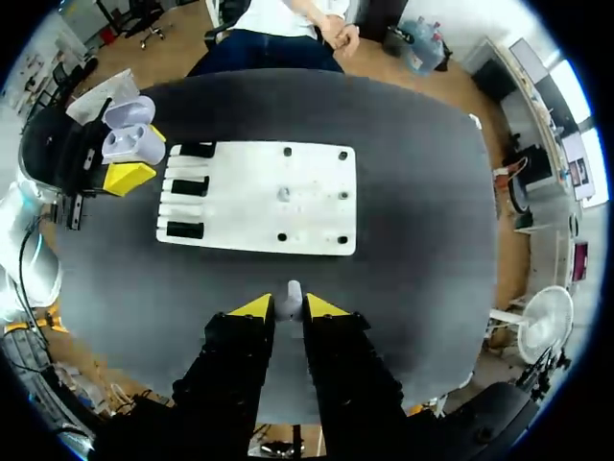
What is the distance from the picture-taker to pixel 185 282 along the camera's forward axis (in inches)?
10.37

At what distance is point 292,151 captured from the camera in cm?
28.2

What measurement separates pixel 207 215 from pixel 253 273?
0.340 ft

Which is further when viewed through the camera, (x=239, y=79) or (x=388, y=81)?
(x=388, y=81)

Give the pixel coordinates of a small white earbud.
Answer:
(293, 286)

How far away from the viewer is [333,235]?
271mm

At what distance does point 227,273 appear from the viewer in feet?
0.874

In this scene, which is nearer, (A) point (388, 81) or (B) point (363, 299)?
(B) point (363, 299)

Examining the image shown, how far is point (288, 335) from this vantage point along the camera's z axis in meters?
0.260

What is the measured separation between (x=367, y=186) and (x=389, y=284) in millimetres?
150

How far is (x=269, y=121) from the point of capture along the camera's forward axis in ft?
0.966

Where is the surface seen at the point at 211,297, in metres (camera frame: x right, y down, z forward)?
(-0.121, 0.105, 0.262)

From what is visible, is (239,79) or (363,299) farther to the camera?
(239,79)

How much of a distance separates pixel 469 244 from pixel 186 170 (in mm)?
516

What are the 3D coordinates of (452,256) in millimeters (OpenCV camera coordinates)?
(277, 58, 279)

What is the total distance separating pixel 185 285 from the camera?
26.3cm

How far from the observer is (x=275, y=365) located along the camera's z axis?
0.254m

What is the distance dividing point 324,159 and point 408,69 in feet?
5.973
